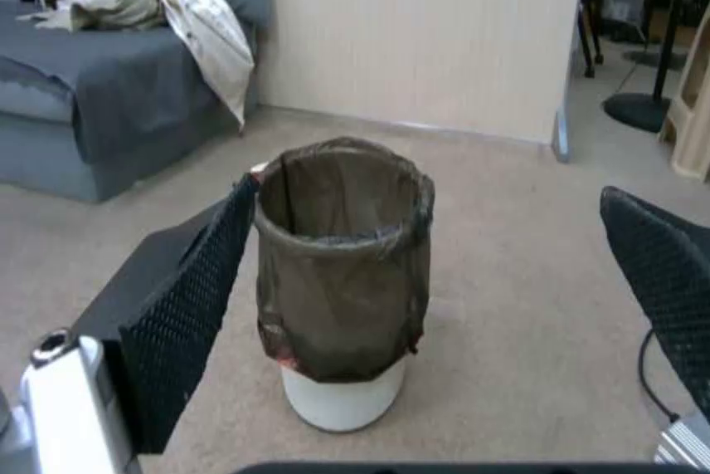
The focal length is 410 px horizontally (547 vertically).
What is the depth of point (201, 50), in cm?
120.0
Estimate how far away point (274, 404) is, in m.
0.585
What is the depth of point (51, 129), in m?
0.937
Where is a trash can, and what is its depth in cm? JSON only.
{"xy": [344, 208], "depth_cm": 66.7}
